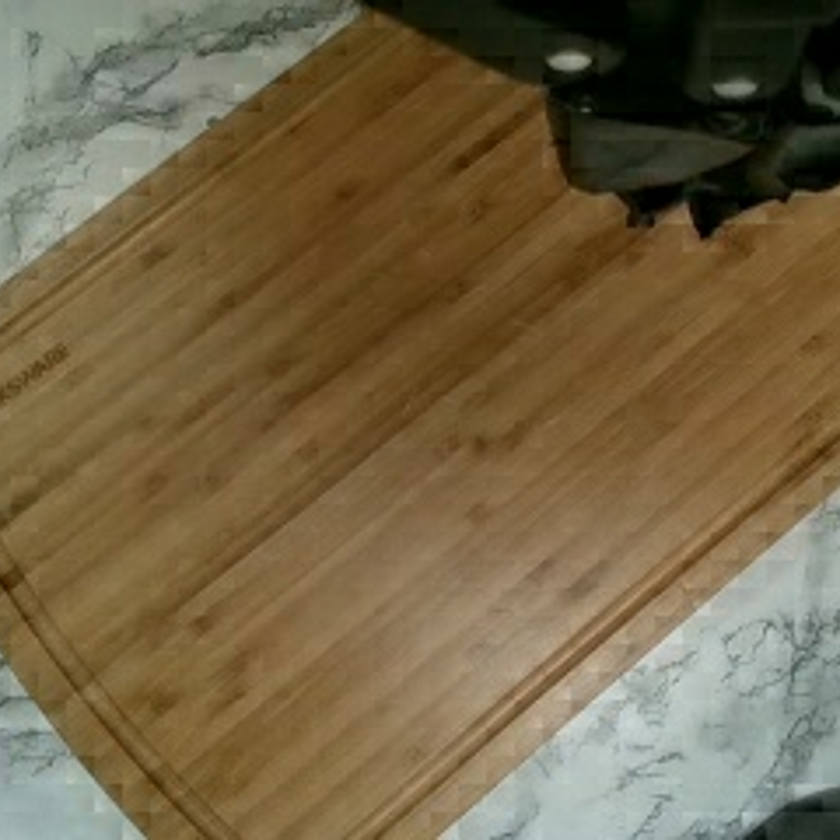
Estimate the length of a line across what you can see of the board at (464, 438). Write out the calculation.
Actual span ~ 29.6 cm
Opposite edges: (211, 128), (643, 656)
Span in the image = sqrt((643 - 211)**2 + (656 - 128)**2) = 682 px
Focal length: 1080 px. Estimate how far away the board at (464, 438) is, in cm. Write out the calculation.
Depth = focal length * actual span / span in the image = 1080 * 29.6 / 682 = 46.9 cm
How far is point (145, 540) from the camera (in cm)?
45.1
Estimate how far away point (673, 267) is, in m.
0.469
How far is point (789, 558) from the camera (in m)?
0.461
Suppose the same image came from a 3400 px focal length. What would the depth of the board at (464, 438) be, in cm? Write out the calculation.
Depth = focal length * actual span / span in the image = 3400 * 29.6 / 682 = 147.6 cm
